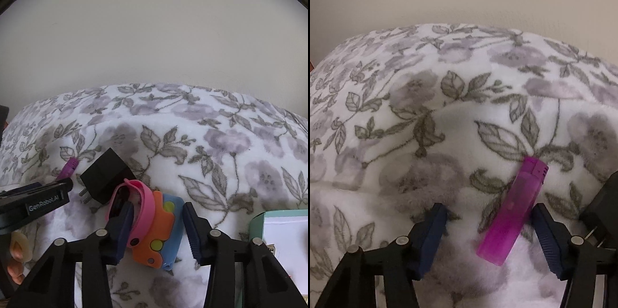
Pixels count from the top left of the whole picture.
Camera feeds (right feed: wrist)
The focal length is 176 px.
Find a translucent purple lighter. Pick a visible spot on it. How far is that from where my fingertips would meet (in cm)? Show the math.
Where the fingertips would meet: at (487, 207), depth ≈ 13.1 cm
Translucent purple lighter: at (516, 208), depth ≈ 11.4 cm
Forward = object depth - fingertip depth = 11.4 - 13.1 = -1.7 cm
Right of the fingertips ≈ 2.0 cm
Down from the fingertips ≈ -0.4 cm
Straight-line distance = sqrt(forward^2 + right^2 + down^2) = sqrt((-1.7)^2 + 2.0^2 + (-0.4)^2) = 2.7 cm
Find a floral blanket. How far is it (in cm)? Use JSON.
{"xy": [397, 114], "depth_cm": 16.2}
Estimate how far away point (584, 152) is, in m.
0.14
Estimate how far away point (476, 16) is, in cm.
24.7
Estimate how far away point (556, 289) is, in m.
0.10
